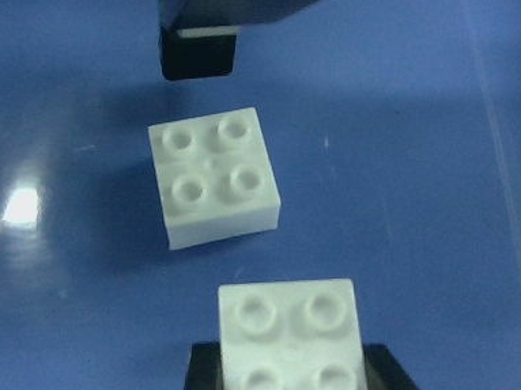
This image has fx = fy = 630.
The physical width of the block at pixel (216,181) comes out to 3.2cm.
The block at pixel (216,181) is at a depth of 17.6cm.
